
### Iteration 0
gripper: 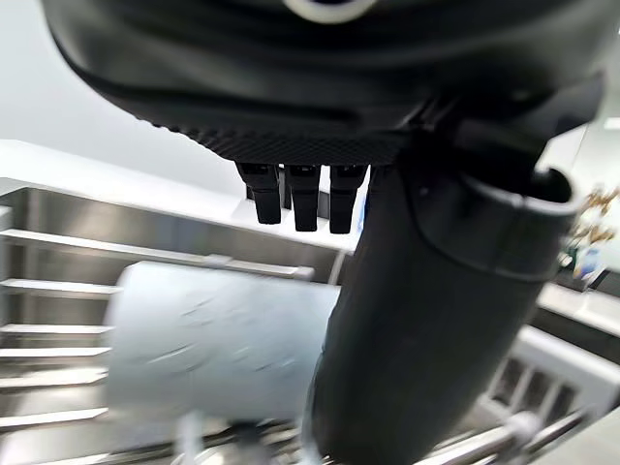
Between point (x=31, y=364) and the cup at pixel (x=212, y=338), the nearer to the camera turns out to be the cup at pixel (x=212, y=338).

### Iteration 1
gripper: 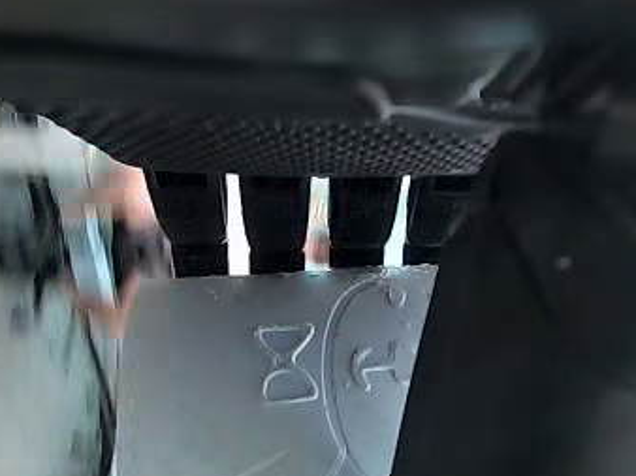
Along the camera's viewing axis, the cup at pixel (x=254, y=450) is 88 millimeters out.
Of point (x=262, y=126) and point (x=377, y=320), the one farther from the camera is point (x=377, y=320).
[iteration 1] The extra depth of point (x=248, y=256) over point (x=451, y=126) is 62 millimeters.
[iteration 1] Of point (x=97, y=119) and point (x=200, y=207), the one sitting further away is point (x=200, y=207).
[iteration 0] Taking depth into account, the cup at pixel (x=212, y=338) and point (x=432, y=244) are 106 millimeters apart.
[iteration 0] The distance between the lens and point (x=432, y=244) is 50 millimeters.
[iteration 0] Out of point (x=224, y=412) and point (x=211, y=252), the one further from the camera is point (x=211, y=252).
